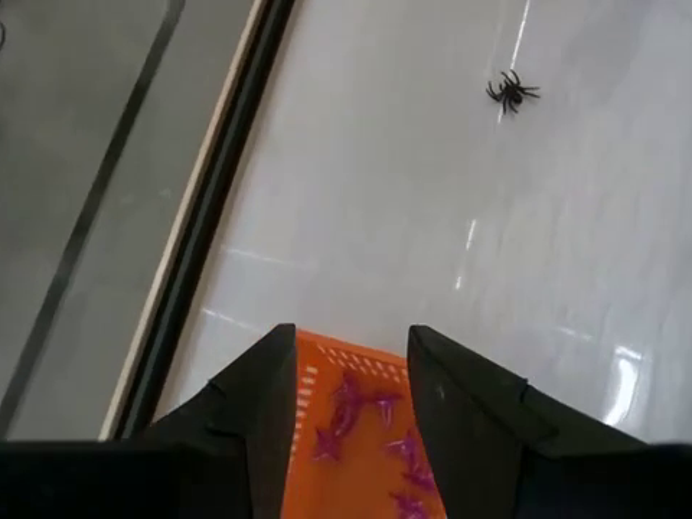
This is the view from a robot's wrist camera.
How far away from the viewer does the surface at (221, 157) sit? Measure in metres. Just the number.
Answer:
0.363
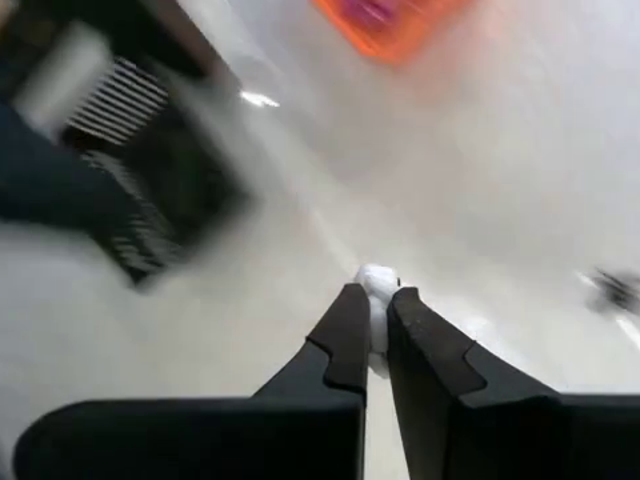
How far away from the viewer does the surface at (202, 340) sit? Measure in metres. Just the number.
Answer:
0.365
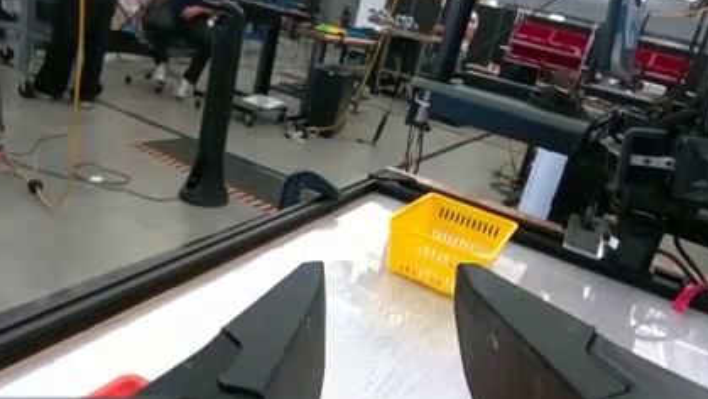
How far away from the viewer does the surface at (416, 330) sit? Measure in metres. Just the number.
Answer:
0.479
